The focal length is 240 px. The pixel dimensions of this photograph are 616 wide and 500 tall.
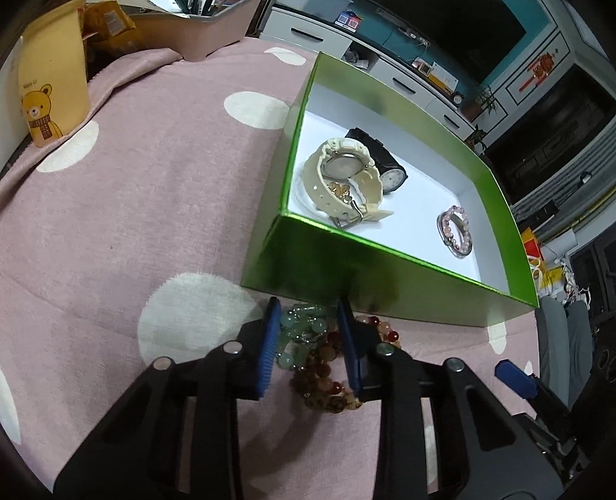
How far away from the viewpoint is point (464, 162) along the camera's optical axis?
25.1 cm

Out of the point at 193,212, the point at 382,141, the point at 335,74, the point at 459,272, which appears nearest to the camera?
the point at 193,212

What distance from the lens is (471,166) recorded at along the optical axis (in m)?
0.254

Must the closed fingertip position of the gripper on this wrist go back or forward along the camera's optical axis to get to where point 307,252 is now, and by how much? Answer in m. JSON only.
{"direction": "back", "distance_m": 0.046}

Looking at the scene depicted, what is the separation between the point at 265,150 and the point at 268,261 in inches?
4.76

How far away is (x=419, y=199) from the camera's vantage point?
24.5 cm

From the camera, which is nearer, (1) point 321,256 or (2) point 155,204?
(1) point 321,256

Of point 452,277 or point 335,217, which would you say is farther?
point 335,217

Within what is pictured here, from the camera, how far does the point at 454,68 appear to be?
4.537ft

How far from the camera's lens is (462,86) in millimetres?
1516

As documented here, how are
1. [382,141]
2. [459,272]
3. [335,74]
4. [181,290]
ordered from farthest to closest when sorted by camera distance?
[382,141] → [459,272] → [335,74] → [181,290]

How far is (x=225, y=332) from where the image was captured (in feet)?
0.365

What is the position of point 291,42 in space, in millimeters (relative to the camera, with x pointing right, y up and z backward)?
(-116, 1396, -1194)

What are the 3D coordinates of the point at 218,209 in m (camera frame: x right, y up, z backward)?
(-0.056, 0.022, -0.140)

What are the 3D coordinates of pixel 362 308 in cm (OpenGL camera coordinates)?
(3.3, -3.9, -13.8)

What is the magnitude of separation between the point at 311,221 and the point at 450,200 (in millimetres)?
300

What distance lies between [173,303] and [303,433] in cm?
10.0

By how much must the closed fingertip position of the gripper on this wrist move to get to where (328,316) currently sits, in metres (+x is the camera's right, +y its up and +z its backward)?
(0.012, -0.007, -0.002)

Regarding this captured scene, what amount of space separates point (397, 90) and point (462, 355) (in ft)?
6.360

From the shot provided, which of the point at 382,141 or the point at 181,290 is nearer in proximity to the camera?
the point at 181,290

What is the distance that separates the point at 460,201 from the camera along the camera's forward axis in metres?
0.296

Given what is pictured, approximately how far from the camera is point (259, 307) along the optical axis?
0.125 metres

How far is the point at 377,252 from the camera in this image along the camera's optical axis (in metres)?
0.079

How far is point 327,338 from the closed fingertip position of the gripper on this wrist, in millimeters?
22

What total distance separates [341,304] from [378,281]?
0.087 feet

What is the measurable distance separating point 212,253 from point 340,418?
0.405 feet

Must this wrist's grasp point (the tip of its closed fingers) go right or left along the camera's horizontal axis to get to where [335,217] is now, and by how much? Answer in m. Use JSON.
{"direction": "right", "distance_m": 0.019}
